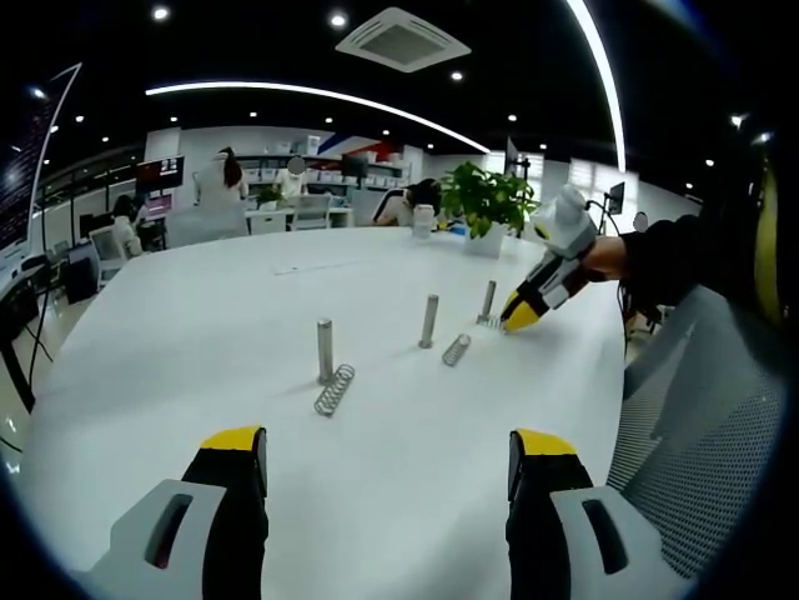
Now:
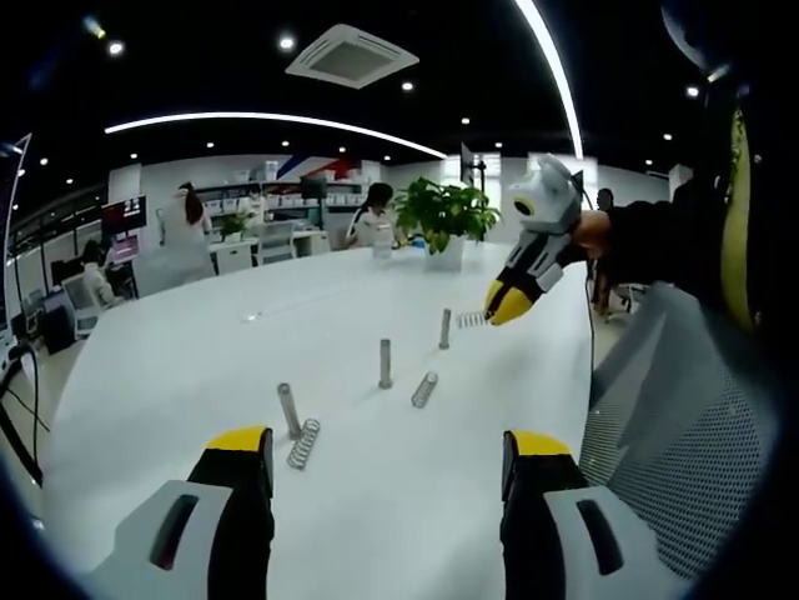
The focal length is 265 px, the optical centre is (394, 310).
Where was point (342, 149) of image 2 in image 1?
[386, 132]
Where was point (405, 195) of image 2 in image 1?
[450, 177]
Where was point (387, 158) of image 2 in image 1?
[430, 146]
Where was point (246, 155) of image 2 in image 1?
[288, 128]
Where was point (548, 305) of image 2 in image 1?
[579, 302]
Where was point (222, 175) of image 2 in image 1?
[263, 145]
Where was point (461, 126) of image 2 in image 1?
[507, 123]
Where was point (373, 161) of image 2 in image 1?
[416, 148]
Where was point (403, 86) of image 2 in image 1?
[453, 76]
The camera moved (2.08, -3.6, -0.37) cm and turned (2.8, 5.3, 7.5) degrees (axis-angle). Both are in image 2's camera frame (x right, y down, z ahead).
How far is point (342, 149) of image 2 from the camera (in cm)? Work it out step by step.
Match in image 1: (386, 132)
Lens distortion: too large to triangulate
Estimated depth ~ 573.5 cm
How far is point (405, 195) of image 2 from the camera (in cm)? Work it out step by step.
Match in image 1: (450, 177)
Lens distortion: too large to triangulate
Estimated depth ~ 88.0 cm
